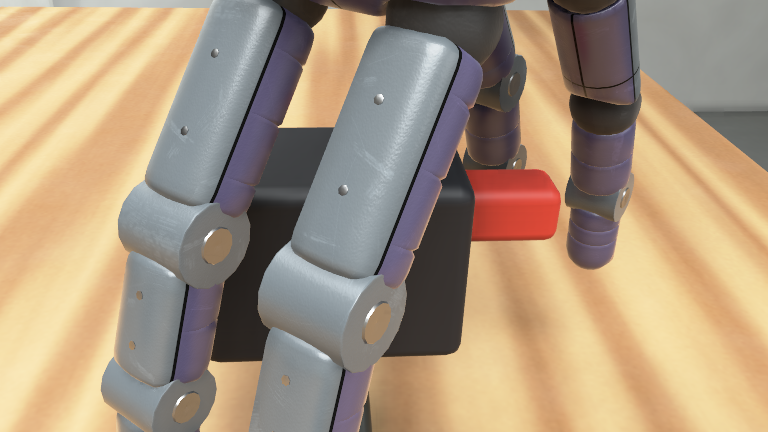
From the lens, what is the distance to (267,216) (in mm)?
193

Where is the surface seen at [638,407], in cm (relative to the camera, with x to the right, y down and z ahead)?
(10.1, 7.6, 28.5)

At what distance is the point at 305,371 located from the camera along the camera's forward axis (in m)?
0.134

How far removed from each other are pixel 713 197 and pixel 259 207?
349 millimetres

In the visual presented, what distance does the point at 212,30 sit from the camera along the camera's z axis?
0.157 meters

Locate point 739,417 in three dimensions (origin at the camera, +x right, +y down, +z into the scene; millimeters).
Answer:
(140, 79, 282)

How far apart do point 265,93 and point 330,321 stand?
2.18 inches

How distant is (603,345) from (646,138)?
256 millimetres

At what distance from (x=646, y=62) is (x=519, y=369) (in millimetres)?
2499

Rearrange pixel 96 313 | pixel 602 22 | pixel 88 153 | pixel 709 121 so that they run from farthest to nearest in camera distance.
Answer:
pixel 709 121, pixel 88 153, pixel 96 313, pixel 602 22

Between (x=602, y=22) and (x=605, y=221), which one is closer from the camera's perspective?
(x=602, y=22)

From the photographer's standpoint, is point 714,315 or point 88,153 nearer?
point 714,315

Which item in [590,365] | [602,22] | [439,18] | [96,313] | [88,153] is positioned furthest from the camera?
[88,153]

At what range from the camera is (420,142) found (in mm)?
130

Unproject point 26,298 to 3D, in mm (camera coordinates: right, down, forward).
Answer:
(-168, 39, 337)

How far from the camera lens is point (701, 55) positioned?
256.3 cm

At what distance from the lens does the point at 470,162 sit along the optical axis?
0.288 meters

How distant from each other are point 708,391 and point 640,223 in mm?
139

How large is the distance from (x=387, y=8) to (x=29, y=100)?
50.8 centimetres

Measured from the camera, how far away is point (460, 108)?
0.443ft

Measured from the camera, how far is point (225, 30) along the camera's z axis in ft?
0.507

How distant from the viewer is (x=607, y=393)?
29.2cm

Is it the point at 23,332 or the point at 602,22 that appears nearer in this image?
the point at 602,22
